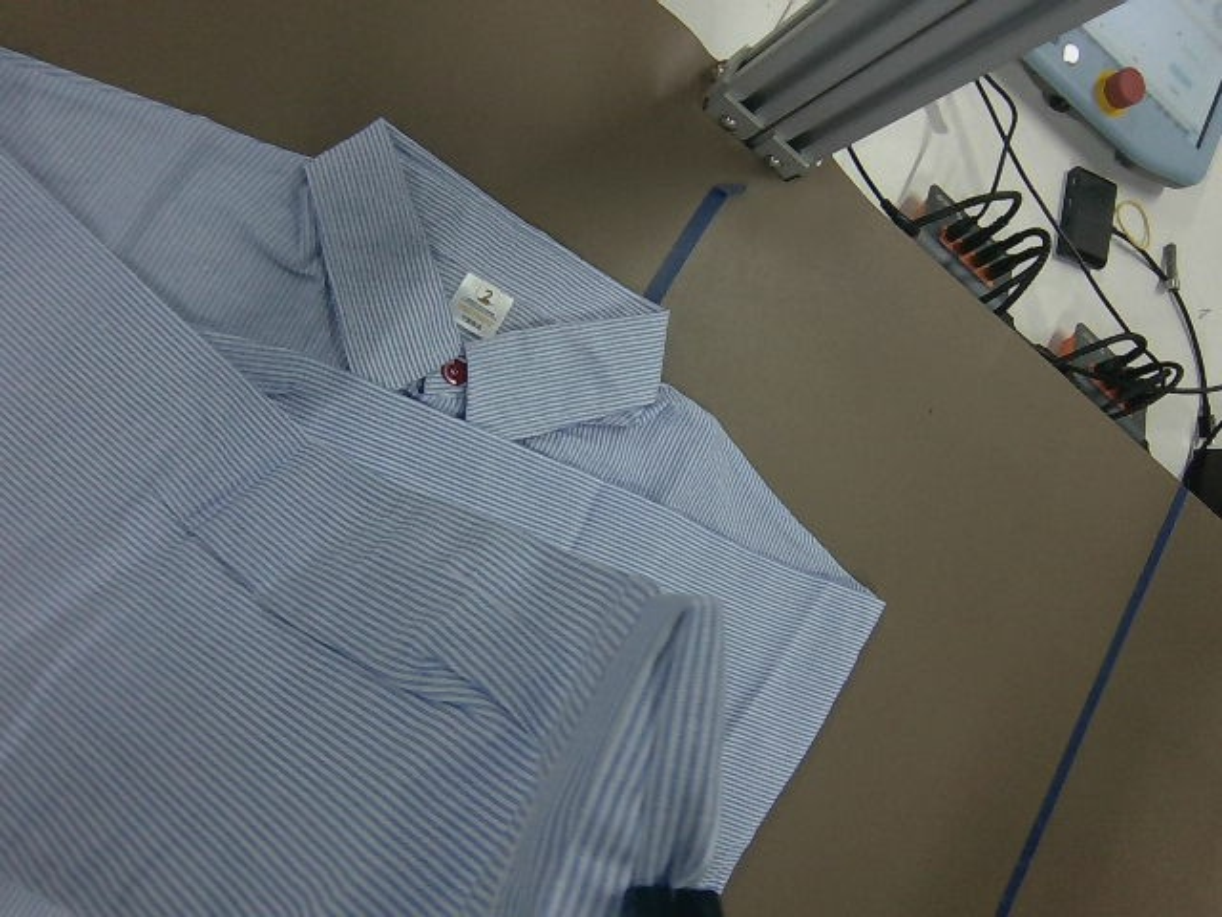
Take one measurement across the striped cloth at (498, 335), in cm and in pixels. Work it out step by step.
Real size ~ 14.6 cm
Edge pixels: (363, 467), (579, 258)
Size in the image = sqrt((579 - 363)**2 + (467 - 258)**2) = 301 px
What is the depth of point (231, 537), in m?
0.368
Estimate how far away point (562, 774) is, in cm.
18.4
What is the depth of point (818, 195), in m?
0.499
